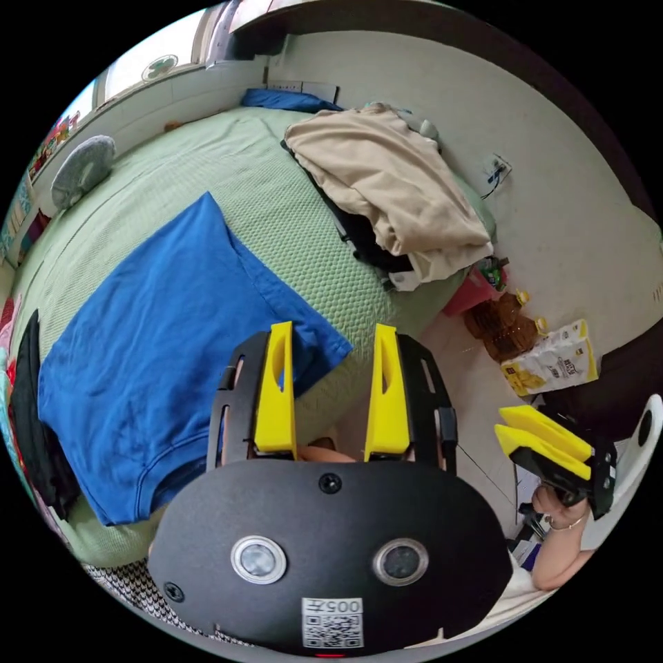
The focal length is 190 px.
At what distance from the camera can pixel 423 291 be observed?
326 millimetres

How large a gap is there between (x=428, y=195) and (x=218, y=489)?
299 millimetres

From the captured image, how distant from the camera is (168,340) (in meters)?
0.182

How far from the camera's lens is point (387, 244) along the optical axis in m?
0.194

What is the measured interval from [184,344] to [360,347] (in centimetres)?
22.5

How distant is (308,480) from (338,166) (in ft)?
1.055

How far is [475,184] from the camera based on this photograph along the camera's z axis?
618 millimetres

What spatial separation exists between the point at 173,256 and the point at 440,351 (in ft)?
3.666

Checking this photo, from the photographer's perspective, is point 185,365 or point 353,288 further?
point 353,288

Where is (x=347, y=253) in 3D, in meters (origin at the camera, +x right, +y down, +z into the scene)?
(0.019, -0.128, 0.284)

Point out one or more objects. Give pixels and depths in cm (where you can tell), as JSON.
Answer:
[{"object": "blue short sleeve", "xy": [159, 352]}, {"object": "bed", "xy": [290, 221], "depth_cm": 28.5}]

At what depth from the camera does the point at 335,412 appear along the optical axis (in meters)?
0.273

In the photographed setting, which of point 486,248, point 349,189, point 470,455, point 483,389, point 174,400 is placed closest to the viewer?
point 174,400

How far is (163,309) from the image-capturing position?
0.192 m

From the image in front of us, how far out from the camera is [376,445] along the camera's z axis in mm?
64

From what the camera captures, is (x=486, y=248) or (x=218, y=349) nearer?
(x=218, y=349)

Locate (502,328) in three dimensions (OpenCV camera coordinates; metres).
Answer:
(0.971, -0.041, 0.876)

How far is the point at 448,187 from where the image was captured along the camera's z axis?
22.9cm
